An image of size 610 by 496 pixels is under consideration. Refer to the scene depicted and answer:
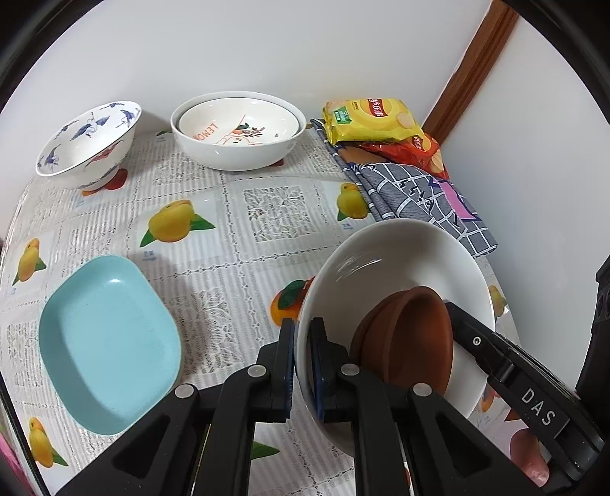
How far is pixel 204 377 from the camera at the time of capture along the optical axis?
178 mm

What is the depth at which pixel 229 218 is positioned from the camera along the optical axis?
26.2 cm

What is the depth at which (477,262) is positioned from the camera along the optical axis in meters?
0.36

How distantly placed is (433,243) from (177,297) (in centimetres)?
21.8

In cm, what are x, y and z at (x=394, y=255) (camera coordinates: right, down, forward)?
(5.4, -0.6, 13.0)

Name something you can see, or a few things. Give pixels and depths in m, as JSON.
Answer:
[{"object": "bench", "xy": [236, 214], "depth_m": 0.267}, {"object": "white bowl", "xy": [397, 267], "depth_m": 0.134}]

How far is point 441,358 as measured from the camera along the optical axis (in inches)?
4.13

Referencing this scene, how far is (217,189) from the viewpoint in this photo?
0.897 feet

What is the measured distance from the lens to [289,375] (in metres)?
0.08

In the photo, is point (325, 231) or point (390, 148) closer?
point (325, 231)

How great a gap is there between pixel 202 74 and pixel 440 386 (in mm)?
480

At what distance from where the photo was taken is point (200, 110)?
29.1cm

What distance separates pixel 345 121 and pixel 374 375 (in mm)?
400

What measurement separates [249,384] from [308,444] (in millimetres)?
163

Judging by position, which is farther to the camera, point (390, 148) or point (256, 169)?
point (390, 148)

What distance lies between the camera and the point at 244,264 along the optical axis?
9.48 inches

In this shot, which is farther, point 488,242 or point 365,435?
point 488,242

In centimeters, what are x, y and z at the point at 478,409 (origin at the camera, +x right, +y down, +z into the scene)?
(26.4, 21.5, 22.2)
